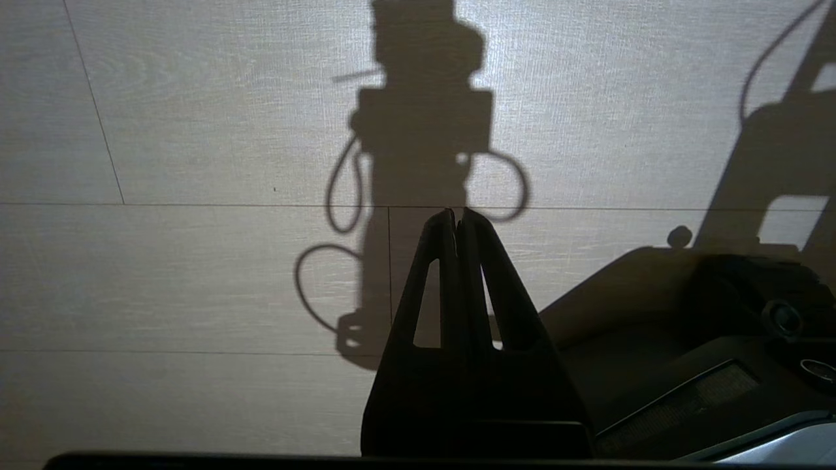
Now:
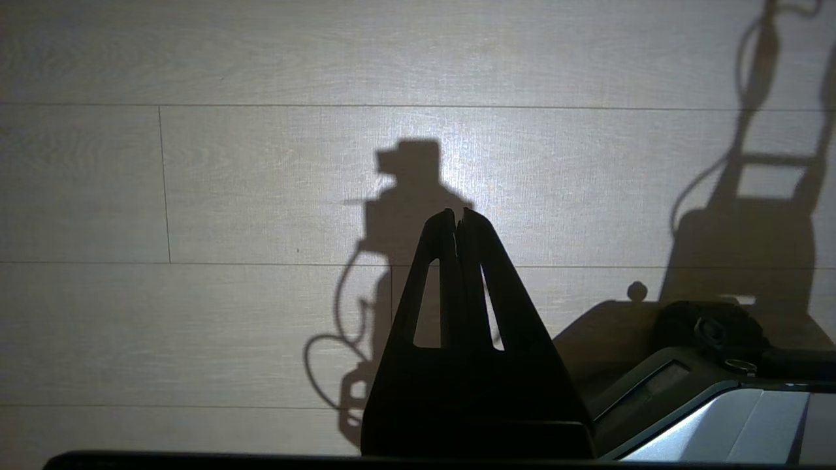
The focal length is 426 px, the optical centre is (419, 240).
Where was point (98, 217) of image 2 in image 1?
[22, 148]
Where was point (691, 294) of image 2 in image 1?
[743, 240]
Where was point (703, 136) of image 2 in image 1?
[811, 37]
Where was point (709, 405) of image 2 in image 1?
[786, 437]
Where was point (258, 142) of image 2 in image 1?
[207, 49]
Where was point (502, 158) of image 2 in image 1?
[531, 71]
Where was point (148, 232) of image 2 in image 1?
[90, 168]
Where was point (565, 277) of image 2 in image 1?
[596, 220]
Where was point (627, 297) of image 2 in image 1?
[666, 244]
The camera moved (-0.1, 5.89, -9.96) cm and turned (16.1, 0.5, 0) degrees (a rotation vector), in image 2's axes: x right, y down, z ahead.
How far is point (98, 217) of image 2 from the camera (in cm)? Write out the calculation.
Same point in image 1: (22, 148)
Lens distortion: small
Corrected for the turn = (22, 148) rotated by (-16.1, -0.5, 0) degrees = (23, 269)
Parallax in x = 23 − 98 = -75 px
Pixels from centre = 23 − 419 = -396 px
Depth = (focal length × move right − pixels from centre × move ahead) ÷ parallax = (426 × (-0.1) − (-396) × (-9.96)) ÷ (-75) = (-42.6 − 3944.16) ÷ (-75) = -3986.76 ÷ (-75) = 53.2 cm
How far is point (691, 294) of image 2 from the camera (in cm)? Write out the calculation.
Same point in image 1: (743, 240)
Lens distortion: small
Corrected for the turn = (743, 240) rotated by (-16.1, -0.5, 0) degrees = (750, 363)
Parallax in y = 363 − 294 = 69 px
Pixels from centre = 363 − 240 = 123 px
Depth = (focal length × move down − pixels from centre × move ahead) ÷ parallax = (426 × 5.89 − 123 × (-9.96)) ÷ 69 = (2509.14 − (-1225.08)) ÷ 69 = 3734.22 ÷ 69 = 54.1 cm
